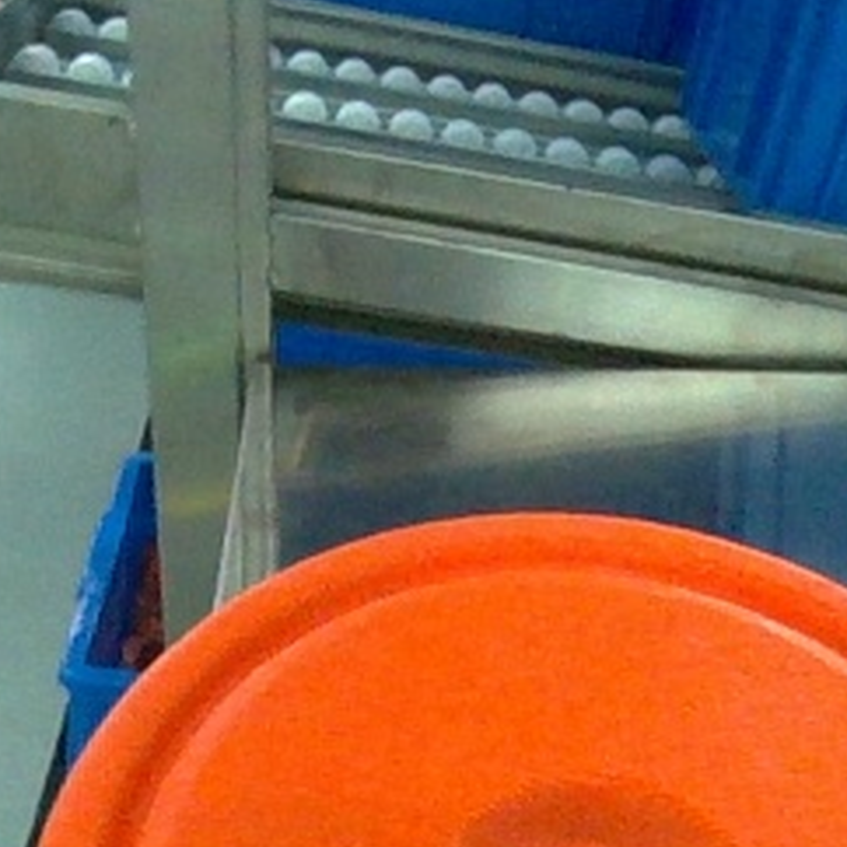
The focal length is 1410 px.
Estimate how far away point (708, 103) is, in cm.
96.3
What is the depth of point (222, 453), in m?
0.765
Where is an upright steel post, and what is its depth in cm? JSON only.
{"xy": [201, 106], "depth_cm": 67.5}
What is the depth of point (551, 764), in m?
0.064
